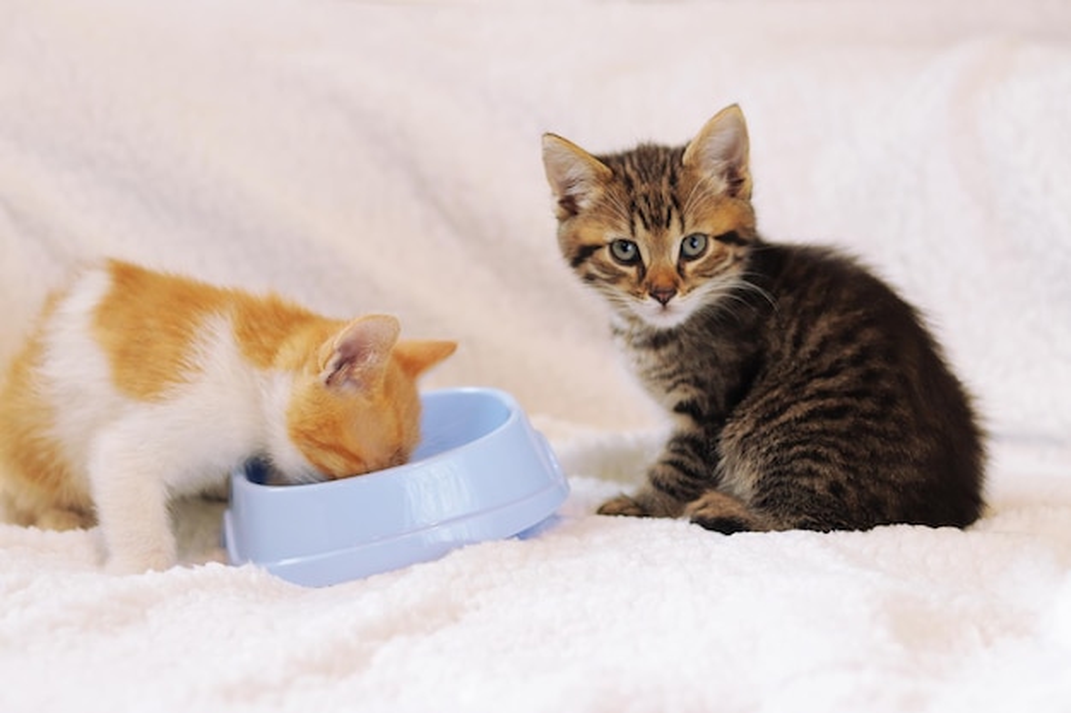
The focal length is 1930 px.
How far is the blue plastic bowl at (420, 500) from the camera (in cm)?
81.4
